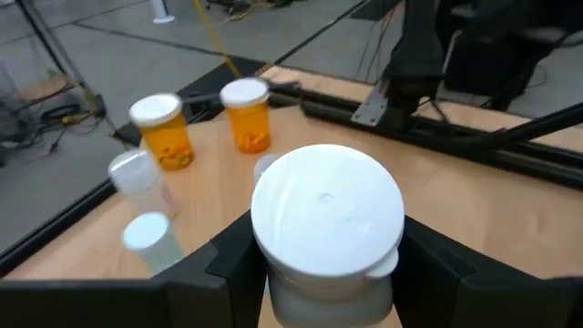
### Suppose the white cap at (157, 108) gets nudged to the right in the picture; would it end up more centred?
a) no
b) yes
b

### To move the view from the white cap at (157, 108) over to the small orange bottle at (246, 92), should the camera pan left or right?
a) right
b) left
a

